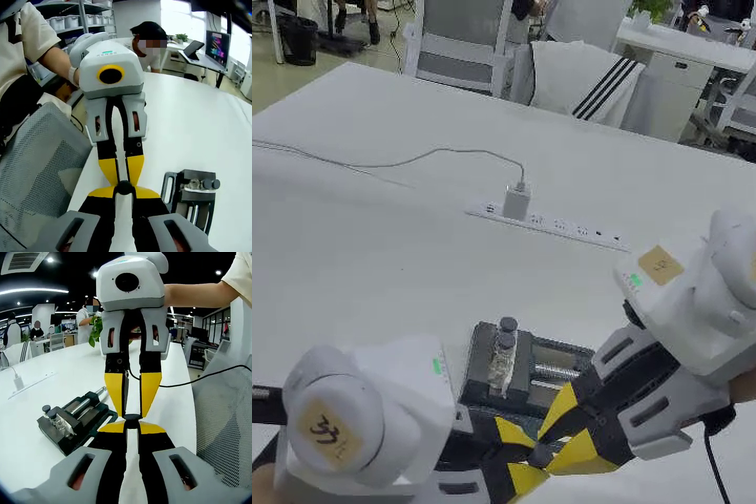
> How much distance separates the camera from pixel (212, 110), in centimeters?
33.7
> Pick the nearer of the small dark rubber stopper at (125, 187) and pixel (50, 124).
small dark rubber stopper at (125, 187)
> How far is the small dark rubber stopper at (125, 187) away from pixel (212, 110), in centimeters?
42.8
